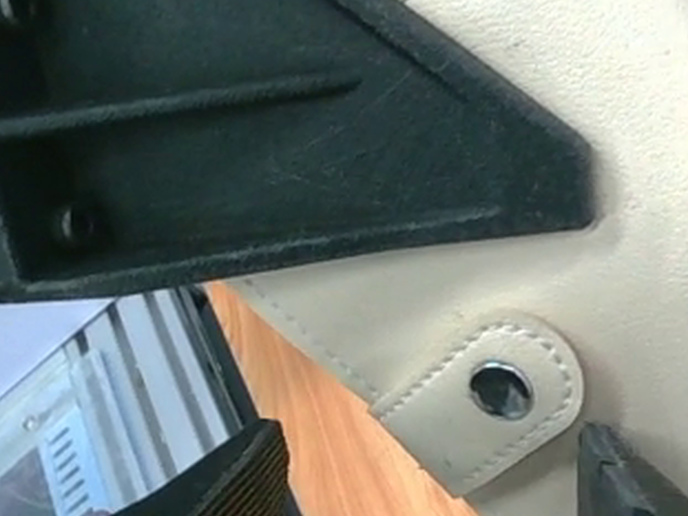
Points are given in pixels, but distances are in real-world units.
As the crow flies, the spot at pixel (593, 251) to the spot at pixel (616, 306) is 9 millimeters.
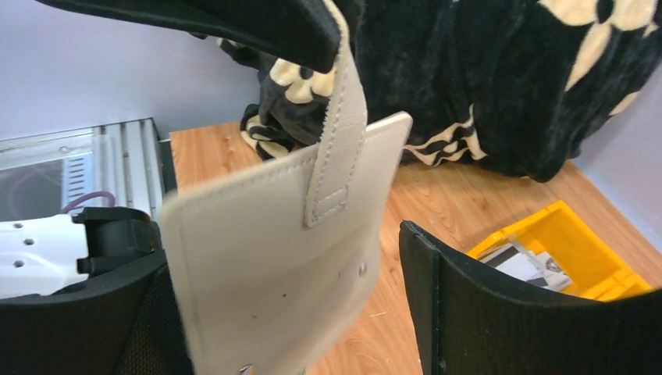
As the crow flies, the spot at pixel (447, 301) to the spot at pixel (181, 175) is 497 millimeters.
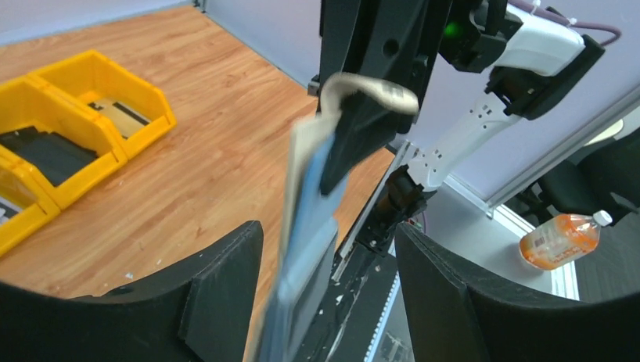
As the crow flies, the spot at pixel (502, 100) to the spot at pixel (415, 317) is 484 millimeters.
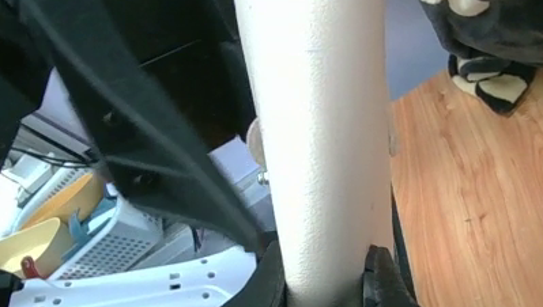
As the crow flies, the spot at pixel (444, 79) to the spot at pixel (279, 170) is 584 millimeters.
